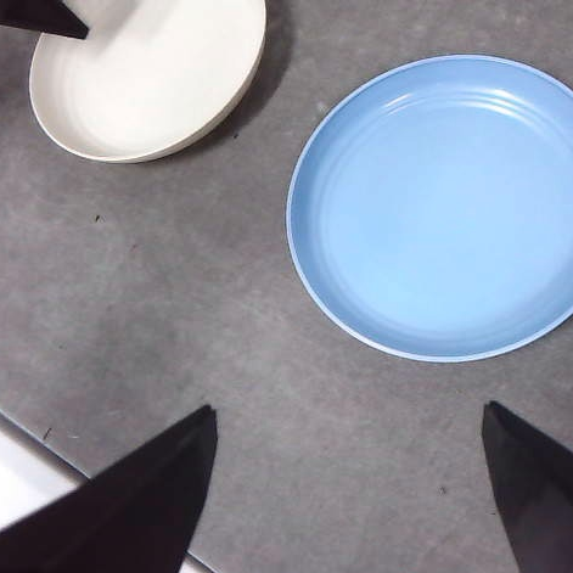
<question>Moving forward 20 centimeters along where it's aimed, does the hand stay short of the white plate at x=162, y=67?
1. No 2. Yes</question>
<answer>2. Yes</answer>
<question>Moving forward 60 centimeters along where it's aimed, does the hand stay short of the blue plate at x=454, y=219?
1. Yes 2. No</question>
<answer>2. No</answer>
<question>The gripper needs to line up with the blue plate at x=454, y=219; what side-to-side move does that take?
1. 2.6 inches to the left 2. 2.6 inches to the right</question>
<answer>2. 2.6 inches to the right</answer>
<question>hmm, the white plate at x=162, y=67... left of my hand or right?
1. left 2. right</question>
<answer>1. left</answer>
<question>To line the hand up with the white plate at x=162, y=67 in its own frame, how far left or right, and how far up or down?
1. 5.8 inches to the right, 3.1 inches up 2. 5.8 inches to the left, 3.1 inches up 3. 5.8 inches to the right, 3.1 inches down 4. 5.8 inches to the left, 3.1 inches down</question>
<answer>2. 5.8 inches to the left, 3.1 inches up</answer>
